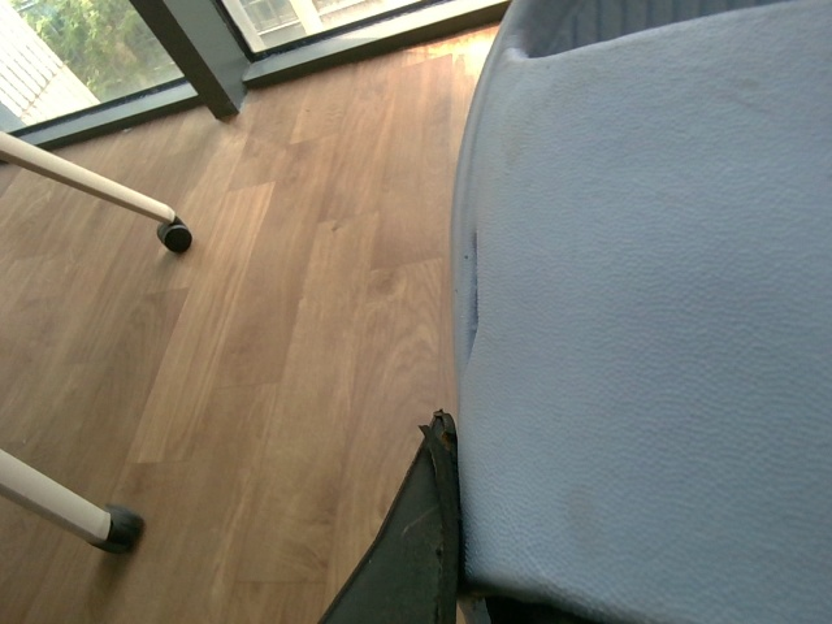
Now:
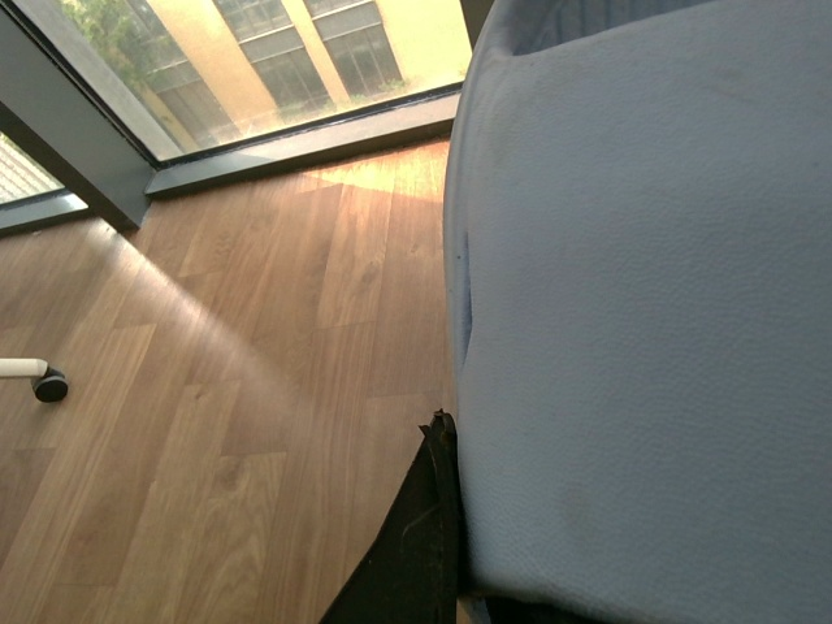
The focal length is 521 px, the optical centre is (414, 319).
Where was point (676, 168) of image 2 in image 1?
moved
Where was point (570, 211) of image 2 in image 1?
moved
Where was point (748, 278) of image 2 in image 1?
moved
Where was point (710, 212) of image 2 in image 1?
moved
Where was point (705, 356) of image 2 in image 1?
on the gripper
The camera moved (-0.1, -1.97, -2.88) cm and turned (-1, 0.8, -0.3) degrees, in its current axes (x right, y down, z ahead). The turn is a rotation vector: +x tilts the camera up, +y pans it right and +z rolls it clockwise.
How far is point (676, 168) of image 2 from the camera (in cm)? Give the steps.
Same point in image 1: it moved, so can't triangulate
Depth ≈ 6.9 cm
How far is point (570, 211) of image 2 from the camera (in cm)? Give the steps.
Same point in image 1: it moved, so can't triangulate
Depth ≈ 7.3 cm
